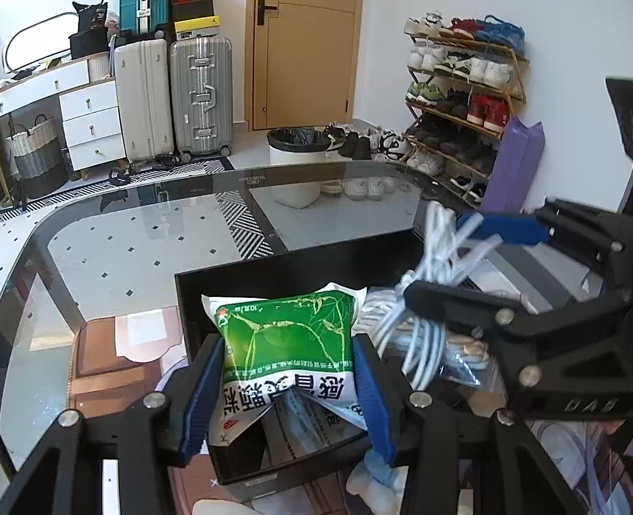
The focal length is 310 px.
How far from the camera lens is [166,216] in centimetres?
36.3

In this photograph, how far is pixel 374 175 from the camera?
0.549 metres

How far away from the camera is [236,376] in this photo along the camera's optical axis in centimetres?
10.7

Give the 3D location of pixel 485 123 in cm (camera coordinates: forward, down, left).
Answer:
(119.6, -63.7, -82.2)

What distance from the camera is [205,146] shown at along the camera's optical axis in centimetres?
160.8

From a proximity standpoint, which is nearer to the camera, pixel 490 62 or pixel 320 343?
pixel 320 343

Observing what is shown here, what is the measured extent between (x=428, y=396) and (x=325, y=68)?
100.61 inches

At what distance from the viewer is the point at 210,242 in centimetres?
32.6

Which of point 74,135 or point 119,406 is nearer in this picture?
point 119,406

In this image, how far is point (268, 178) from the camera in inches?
18.73

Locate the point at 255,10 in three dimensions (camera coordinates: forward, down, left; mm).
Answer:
(1589, -1740, 378)

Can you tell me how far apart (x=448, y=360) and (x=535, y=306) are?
245 mm

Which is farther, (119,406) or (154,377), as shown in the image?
(154,377)

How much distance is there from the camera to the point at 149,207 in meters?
0.377

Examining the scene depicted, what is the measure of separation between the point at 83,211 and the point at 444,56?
1.707 m

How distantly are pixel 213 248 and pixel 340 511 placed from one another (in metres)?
0.276

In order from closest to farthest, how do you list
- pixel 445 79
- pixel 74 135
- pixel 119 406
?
pixel 119 406
pixel 74 135
pixel 445 79

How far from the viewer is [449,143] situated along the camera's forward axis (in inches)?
57.49

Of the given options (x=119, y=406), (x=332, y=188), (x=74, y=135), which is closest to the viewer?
(x=119, y=406)

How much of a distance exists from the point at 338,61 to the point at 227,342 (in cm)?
258.3

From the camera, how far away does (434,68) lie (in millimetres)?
1269

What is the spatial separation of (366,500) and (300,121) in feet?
8.302

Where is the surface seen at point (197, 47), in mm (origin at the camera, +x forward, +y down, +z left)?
(1237, -1119, 600)
